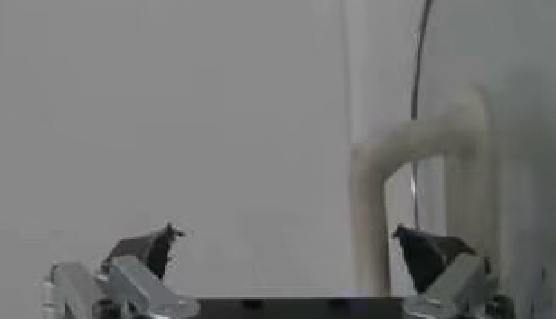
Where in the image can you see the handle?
[410,149]

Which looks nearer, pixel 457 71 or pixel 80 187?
pixel 457 71

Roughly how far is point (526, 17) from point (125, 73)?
38.3cm

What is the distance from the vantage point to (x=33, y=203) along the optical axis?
1.745 feet

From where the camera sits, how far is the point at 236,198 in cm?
56.1

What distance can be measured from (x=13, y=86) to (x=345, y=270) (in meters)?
0.351

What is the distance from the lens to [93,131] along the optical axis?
52.7cm

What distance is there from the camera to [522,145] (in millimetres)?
224

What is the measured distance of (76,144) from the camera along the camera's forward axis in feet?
1.730

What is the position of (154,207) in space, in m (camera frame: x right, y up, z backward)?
(-0.114, -0.043, -0.550)

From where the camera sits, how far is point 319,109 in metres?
0.557

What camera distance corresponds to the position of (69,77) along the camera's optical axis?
515 mm

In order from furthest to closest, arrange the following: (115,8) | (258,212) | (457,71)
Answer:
(258,212)
(115,8)
(457,71)

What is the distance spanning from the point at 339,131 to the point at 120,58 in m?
0.212

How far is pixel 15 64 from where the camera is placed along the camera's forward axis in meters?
0.505

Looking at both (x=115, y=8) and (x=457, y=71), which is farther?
(x=115, y=8)

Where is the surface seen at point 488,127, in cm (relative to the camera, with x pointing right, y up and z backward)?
(8.4, 1.3, -24.3)

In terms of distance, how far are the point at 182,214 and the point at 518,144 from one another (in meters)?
0.379
